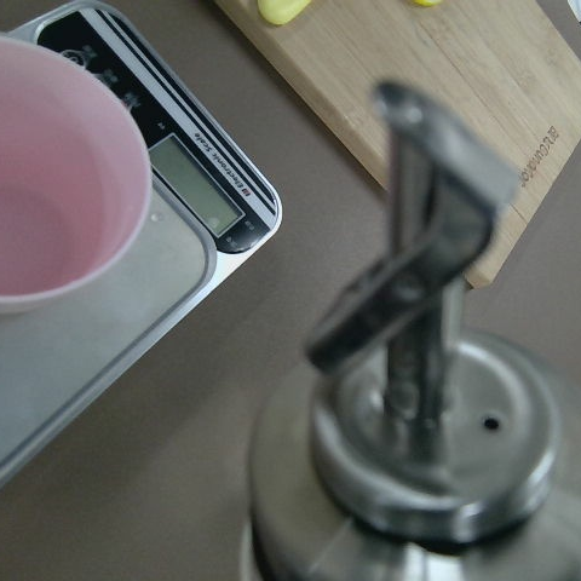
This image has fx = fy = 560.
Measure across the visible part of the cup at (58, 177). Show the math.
Actual size ≈ 7.2 cm
Endpoints: (58, 55), (58, 297)
Size in pixels = 297 - 55 = 242 px
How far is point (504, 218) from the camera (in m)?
0.398
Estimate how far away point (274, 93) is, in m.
0.342
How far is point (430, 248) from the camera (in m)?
0.106
